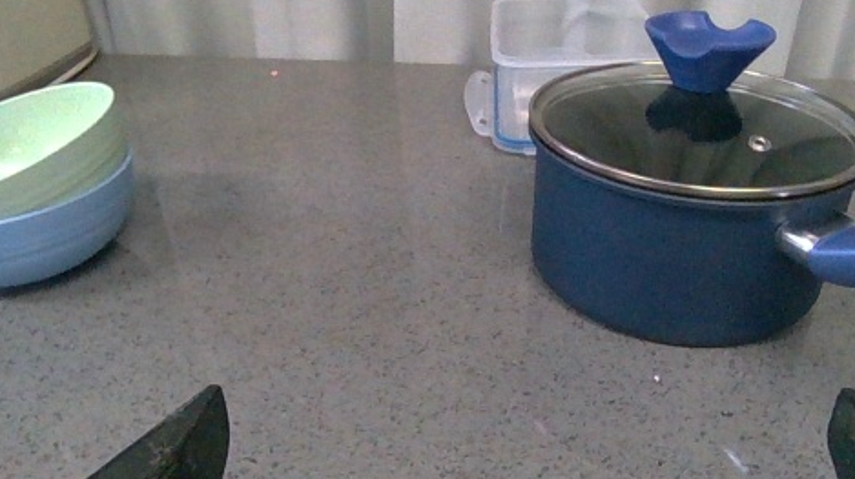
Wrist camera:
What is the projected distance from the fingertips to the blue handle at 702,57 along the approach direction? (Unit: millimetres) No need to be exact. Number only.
257
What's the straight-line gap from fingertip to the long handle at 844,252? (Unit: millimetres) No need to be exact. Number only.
235
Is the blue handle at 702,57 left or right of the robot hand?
right
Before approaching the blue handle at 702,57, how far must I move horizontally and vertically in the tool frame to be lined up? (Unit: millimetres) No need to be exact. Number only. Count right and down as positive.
(105, 23)
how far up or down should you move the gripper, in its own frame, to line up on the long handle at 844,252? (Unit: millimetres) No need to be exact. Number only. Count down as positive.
75
